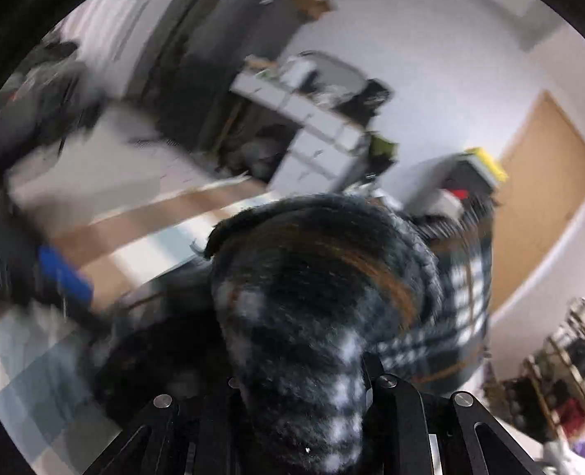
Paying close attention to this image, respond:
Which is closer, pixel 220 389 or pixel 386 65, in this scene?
pixel 220 389

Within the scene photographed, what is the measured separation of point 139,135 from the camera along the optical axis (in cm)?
150.4

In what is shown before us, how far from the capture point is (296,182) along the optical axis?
59.44 inches

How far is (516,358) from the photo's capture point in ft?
3.65

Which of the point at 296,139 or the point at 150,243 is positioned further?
the point at 296,139

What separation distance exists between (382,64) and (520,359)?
7.651 feet

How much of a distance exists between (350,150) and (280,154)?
474mm

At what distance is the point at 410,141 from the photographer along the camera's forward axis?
158.6 centimetres

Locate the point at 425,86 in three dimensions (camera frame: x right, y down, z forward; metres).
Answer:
(0.906, -1.117, 1.405)

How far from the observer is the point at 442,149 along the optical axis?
4.953 feet

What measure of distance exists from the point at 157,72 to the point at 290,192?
168.4 centimetres

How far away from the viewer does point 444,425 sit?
0.173 feet

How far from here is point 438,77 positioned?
134.0cm

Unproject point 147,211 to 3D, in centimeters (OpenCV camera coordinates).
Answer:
(-20.1, -4.0, 31.2)

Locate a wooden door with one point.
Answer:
(544, 195)

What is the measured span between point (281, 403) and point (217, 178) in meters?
1.64

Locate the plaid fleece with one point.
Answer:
[305, 310]

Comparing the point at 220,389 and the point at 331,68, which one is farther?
the point at 331,68

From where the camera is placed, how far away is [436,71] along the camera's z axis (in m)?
1.33
